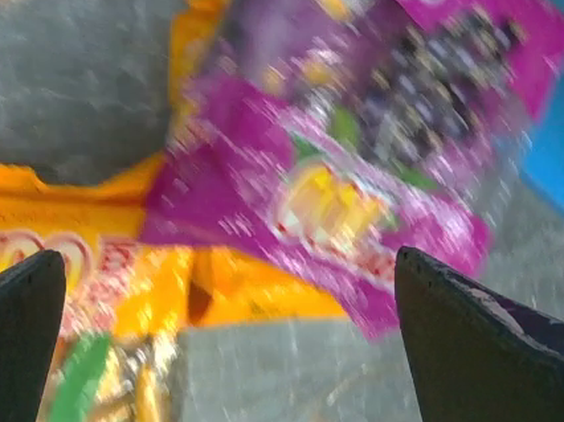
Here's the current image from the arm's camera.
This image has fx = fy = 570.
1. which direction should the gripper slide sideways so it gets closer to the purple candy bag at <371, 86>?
Right.
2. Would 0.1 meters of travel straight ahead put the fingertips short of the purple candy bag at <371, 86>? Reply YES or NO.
NO.
